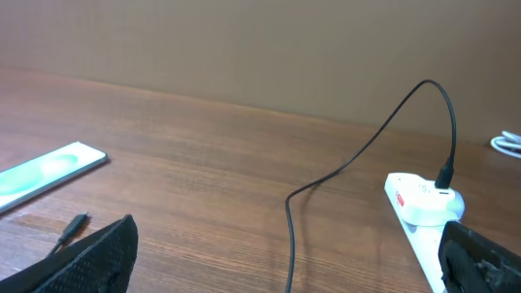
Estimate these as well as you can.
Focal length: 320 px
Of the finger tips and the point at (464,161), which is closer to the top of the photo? The point at (464,161) is closer to the top edge than the finger tips.
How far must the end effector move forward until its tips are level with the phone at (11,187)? That'd be 21.3 centimetres.
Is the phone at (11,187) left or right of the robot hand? Left, judging by the image.
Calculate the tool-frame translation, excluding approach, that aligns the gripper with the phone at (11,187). Move the gripper 31.4 centimetres left and 14.3 centimetres down.
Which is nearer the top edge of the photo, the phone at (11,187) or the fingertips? The phone at (11,187) is closer to the top edge than the fingertips.
